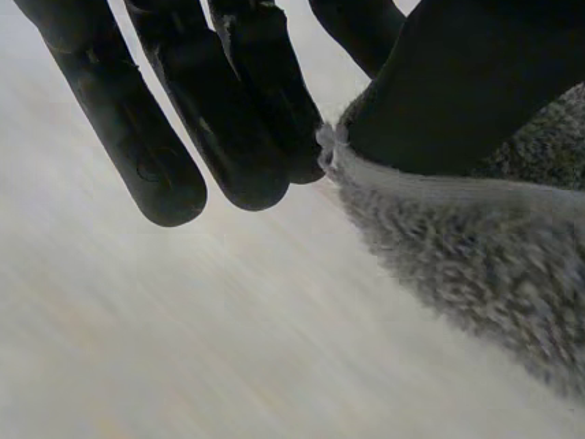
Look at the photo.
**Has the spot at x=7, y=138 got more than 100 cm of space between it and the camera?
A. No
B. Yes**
A

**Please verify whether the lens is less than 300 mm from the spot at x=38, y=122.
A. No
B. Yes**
A

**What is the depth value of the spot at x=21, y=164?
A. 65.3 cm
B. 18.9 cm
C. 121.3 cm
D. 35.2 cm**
A

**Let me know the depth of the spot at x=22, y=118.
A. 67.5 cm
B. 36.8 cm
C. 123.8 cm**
A

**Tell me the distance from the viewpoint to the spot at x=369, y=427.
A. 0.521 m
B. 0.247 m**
A

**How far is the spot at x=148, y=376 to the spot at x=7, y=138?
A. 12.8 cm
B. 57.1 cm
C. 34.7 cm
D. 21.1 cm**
C

